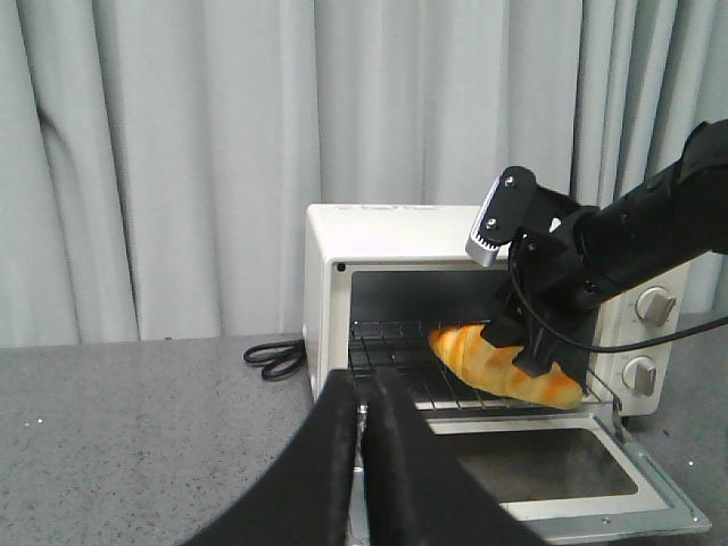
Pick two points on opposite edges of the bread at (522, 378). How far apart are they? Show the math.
Physical size ≈ 15.3 cm
Endpoints: (430, 332), (575, 405)
Size in pixels = √((575 − 430)² + (405 − 332)²) = 162 px
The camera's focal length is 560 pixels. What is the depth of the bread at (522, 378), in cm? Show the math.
Depth = focal length × physical size ÷ size in pixels = 560 × 15.3 ÷ 162 = 52.9 cm
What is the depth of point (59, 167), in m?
0.682
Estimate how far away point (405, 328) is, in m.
0.650
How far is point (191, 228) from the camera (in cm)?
72.0
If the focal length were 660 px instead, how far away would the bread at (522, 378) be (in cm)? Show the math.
Depth = focal length × physical size ÷ size in pixels = 660 × 15.3 ÷ 162 = 62.3 cm
